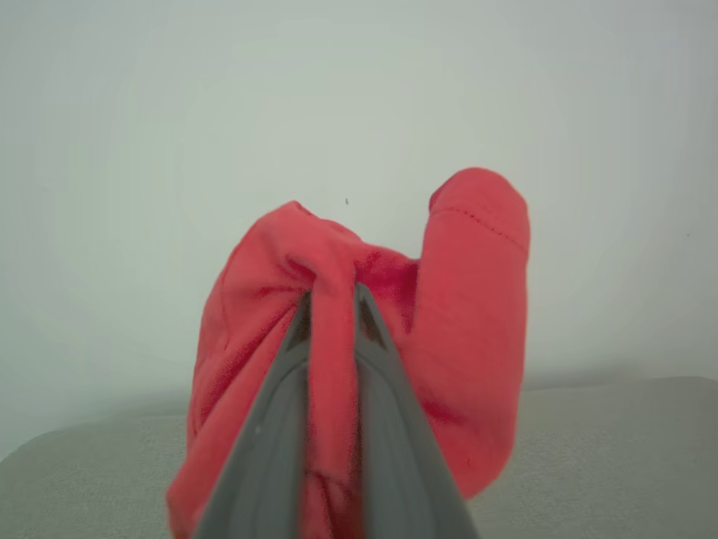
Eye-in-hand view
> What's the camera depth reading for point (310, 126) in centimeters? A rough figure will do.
45
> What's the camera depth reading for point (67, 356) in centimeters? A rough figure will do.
47
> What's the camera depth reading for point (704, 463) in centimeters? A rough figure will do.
47
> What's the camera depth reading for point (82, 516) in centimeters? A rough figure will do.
33
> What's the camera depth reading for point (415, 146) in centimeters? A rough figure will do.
49
